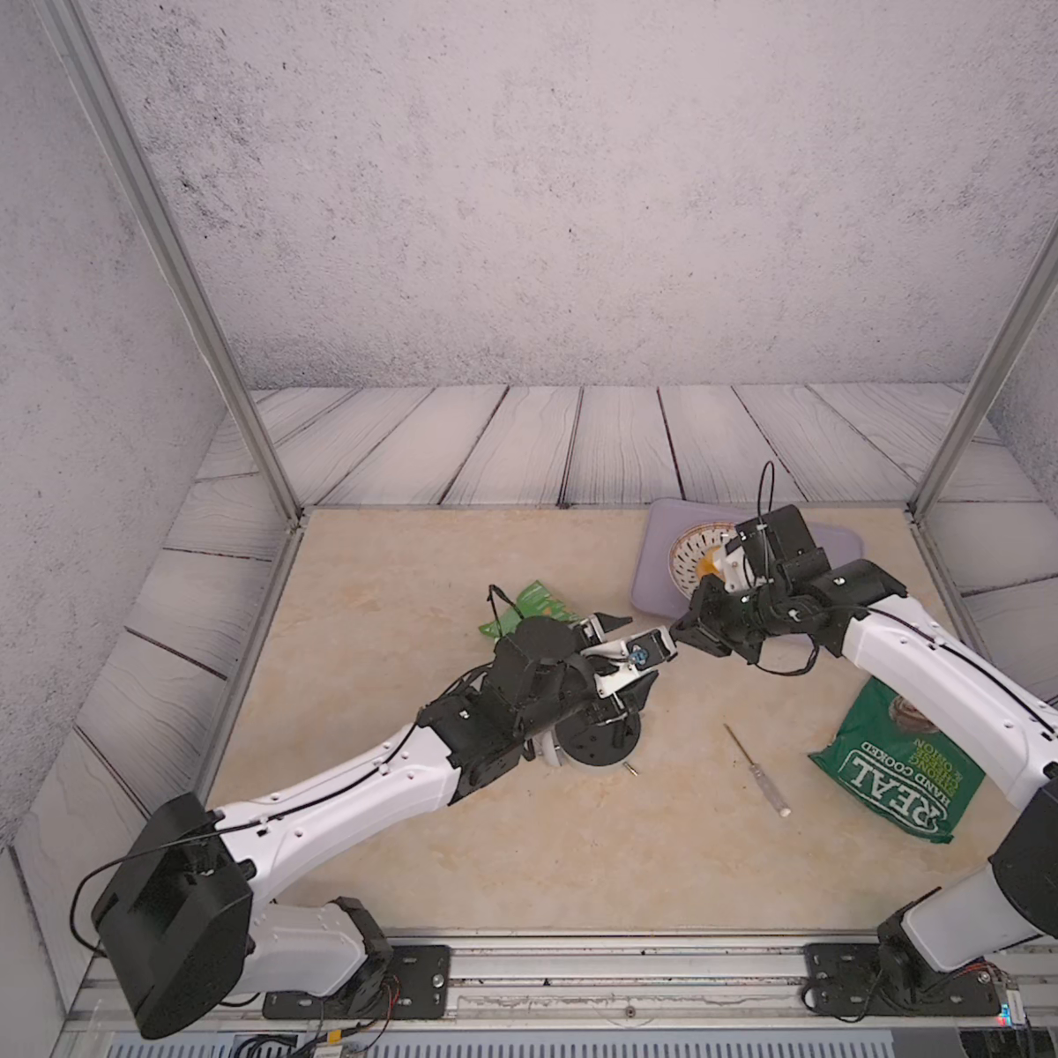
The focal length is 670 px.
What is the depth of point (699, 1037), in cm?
71.4
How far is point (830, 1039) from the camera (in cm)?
70.9
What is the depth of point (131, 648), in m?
0.827
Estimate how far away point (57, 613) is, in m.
0.708
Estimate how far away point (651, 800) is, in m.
0.891
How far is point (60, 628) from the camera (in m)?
0.710
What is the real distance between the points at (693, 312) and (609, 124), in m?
0.278
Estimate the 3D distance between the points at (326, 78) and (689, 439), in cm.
71.5
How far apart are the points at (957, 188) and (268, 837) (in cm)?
104.9
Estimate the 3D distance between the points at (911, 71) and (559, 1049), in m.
1.156
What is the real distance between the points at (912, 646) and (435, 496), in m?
0.920
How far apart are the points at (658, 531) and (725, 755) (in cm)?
42.0
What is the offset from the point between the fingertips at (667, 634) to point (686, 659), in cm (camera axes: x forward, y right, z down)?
-3.4, 1.7, 2.6
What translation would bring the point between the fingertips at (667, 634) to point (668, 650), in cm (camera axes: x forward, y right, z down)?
-16.8, -2.4, -0.4
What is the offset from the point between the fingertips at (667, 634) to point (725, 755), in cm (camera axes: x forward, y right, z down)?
10.7, 9.5, 18.0
